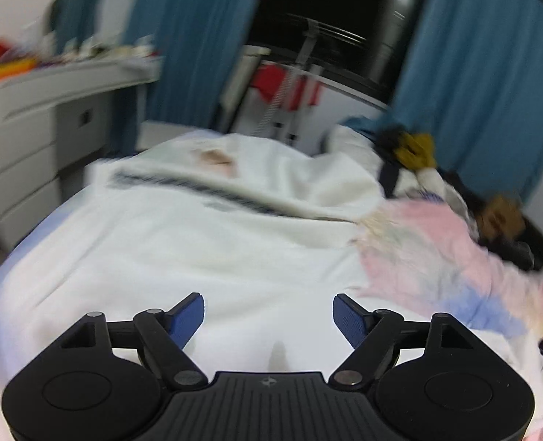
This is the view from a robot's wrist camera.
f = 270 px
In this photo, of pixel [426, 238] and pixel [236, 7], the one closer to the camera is pixel [426, 238].
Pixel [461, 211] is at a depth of 4.0 ft.
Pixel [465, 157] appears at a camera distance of 5.1 ft.
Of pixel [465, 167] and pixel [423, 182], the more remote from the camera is pixel [465, 167].
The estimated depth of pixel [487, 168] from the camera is 5.0 ft.
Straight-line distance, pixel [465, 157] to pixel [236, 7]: 6.0 ft.
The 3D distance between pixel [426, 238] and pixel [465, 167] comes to 4.6 ft.
